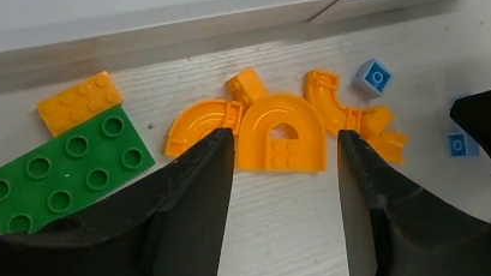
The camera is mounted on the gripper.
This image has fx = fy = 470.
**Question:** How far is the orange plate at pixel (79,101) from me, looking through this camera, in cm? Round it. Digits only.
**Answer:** 20

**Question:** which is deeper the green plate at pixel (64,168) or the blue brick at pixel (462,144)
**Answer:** blue brick

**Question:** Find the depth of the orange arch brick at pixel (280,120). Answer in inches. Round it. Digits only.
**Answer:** 9

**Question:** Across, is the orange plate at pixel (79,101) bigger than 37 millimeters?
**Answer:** nope

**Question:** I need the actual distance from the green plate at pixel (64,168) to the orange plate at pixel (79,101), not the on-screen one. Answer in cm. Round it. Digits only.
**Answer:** 3

